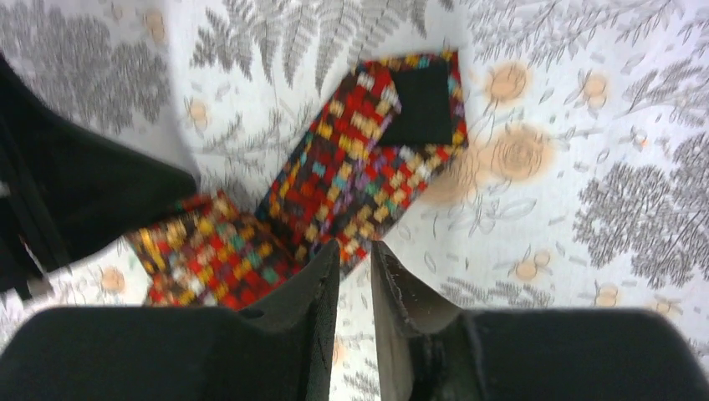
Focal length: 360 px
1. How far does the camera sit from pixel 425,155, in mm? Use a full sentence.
Pixel 425,155 is at a depth of 197 mm.
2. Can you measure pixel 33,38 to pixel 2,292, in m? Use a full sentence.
distance from pixel 33,38 to pixel 2,292 is roughly 0.186 m
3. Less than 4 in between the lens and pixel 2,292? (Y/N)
N
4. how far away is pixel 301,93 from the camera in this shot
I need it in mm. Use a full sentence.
Looking through the camera, pixel 301,93 is about 212 mm away.
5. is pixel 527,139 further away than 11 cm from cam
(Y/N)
Y
